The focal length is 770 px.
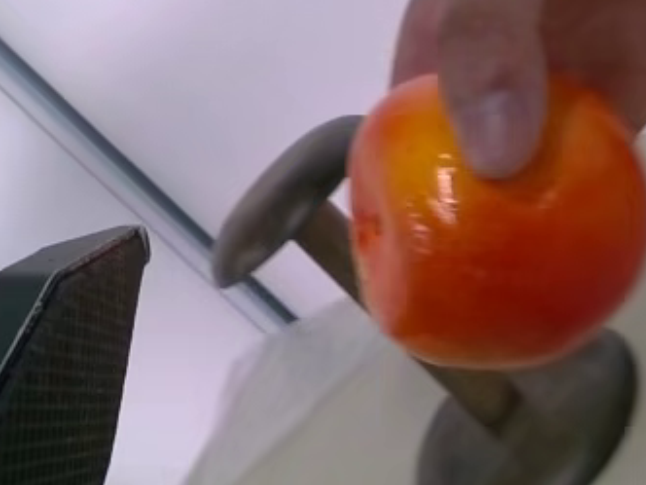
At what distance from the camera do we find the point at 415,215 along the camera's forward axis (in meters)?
0.14

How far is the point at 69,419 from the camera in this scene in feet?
0.25

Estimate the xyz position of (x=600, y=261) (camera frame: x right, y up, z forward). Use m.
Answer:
(0.049, -0.003, 0.137)

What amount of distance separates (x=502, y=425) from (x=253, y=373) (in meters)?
0.46

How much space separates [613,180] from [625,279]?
0.02 metres

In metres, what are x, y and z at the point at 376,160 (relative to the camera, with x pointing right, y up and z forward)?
(0.010, 0.015, 0.144)

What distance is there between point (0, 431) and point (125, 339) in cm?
3.1

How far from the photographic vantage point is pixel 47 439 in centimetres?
7.1

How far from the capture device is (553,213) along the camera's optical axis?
0.432 feet

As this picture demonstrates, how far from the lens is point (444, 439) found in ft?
1.60

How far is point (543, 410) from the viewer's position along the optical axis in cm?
43.4

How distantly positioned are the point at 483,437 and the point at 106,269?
1.337ft

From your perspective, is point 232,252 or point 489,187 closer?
point 489,187

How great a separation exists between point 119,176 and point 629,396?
35.60 inches

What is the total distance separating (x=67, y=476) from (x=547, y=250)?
0.09m

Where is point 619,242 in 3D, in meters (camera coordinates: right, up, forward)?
(0.053, 0.000, 0.138)

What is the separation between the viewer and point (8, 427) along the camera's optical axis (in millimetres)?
64

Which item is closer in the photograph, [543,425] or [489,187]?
[489,187]

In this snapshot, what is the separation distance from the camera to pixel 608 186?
0.450 ft

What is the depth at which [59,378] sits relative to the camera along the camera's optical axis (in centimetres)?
7.3
